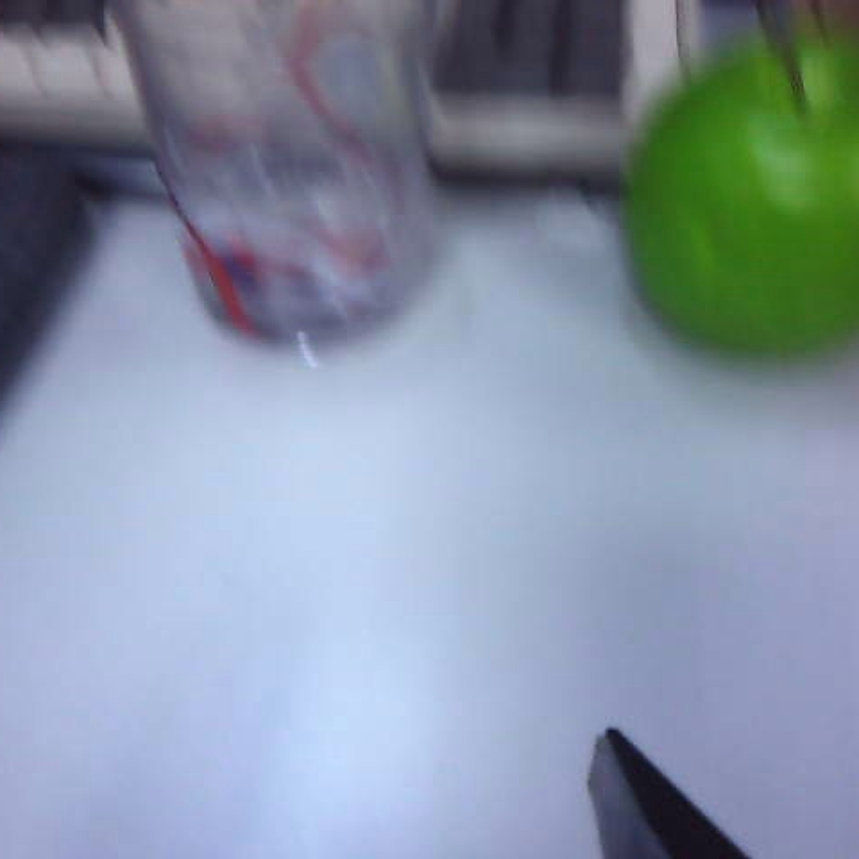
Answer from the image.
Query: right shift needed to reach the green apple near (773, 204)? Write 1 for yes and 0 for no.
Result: 1
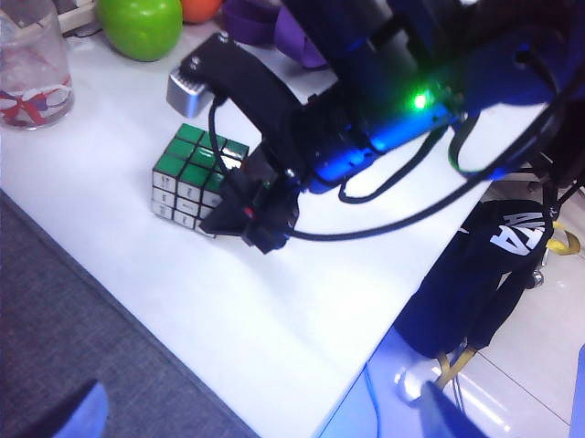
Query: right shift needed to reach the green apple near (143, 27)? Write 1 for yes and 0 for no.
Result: 0
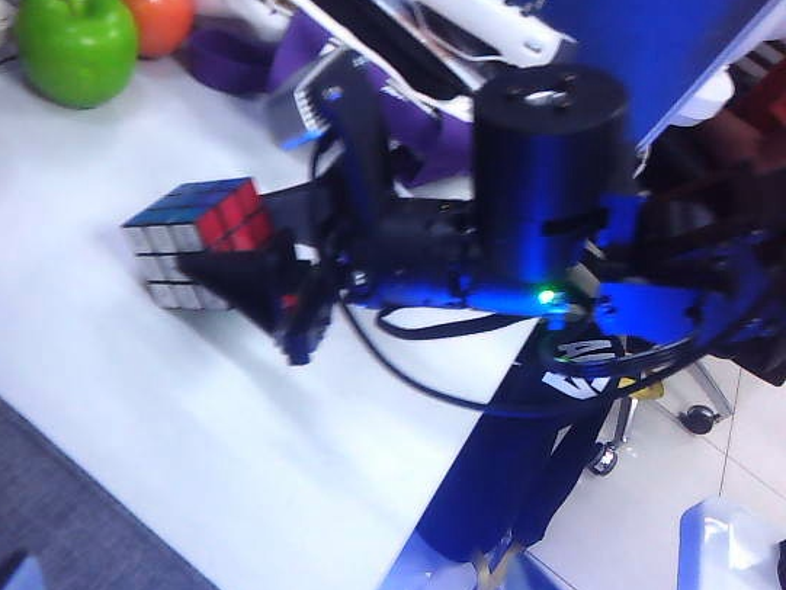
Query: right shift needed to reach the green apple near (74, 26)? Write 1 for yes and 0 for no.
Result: 0
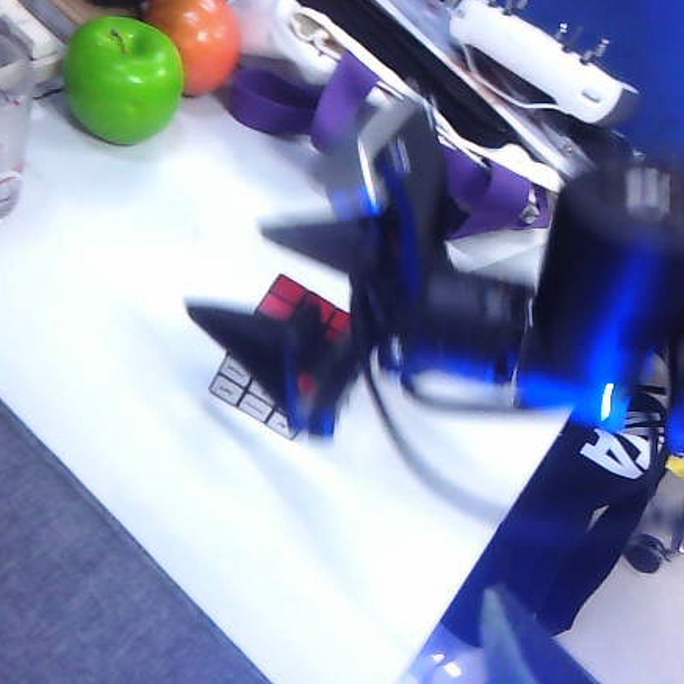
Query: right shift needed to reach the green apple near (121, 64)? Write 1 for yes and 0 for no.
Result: 0
